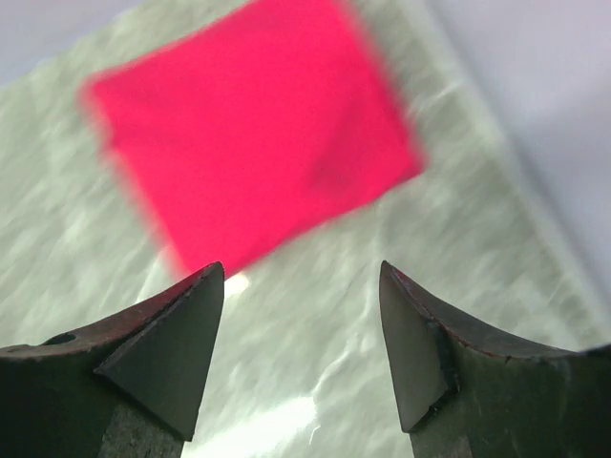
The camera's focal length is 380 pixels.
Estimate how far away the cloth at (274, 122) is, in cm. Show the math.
Physical span ~ 23.3 cm
Edge pixels: (131, 190), (383, 71)
Span in pixels = sqrt((383 - 131)**2 + (190 - 71)**2) = 279 px
Distance from the camera = focal length * physical span / span in pixels = 380 * 23.3 / 279 = 31.7 cm
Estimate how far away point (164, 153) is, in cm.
30.6
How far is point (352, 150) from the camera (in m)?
0.298
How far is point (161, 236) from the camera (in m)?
0.344
